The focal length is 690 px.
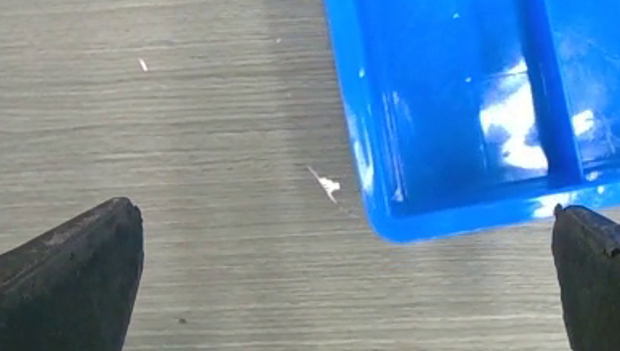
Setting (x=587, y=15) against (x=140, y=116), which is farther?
(x=140, y=116)

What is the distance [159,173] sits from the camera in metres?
0.383

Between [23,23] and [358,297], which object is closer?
[358,297]

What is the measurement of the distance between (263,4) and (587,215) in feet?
0.906

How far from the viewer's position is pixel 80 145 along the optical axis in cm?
38.9

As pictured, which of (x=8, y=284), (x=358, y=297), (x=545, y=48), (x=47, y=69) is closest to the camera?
(x=8, y=284)

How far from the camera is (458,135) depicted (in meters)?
0.357

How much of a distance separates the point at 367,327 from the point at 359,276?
0.027 meters

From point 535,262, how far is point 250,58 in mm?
186

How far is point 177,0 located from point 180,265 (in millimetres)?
144

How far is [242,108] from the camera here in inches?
14.84

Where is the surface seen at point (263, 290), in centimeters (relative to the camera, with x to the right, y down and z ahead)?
(-2.4, 6.1, 37.4)

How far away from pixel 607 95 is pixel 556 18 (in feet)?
0.157

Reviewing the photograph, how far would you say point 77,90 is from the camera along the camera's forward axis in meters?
0.390

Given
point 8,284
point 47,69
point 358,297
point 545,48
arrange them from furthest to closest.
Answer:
point 47,69
point 358,297
point 545,48
point 8,284

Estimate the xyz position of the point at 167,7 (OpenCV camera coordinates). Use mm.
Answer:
(-78, -93, 383)

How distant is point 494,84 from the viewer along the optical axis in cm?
35.5

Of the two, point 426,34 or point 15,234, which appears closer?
point 426,34

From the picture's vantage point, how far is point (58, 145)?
0.391 m

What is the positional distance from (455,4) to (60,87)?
0.222m

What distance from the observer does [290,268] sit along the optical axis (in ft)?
1.222

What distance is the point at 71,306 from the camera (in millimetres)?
118

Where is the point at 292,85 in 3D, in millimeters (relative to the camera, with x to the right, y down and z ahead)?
(-9, -49, 373)
